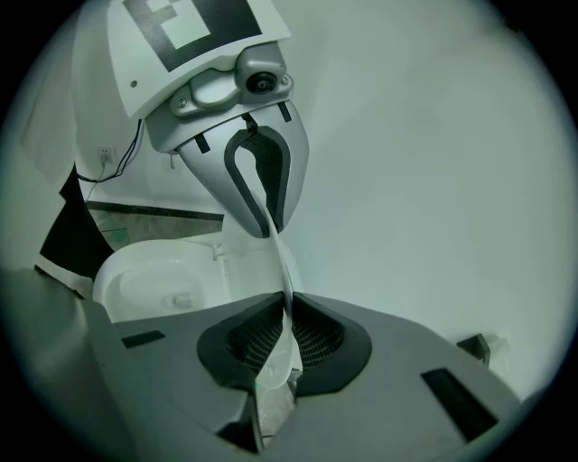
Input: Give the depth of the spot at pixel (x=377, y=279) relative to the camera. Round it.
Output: 17 inches
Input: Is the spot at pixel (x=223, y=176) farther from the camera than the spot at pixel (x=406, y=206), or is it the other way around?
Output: the spot at pixel (x=406, y=206)
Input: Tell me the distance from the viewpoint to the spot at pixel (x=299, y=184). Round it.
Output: 5 inches
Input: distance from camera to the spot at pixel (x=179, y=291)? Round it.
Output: 12 inches
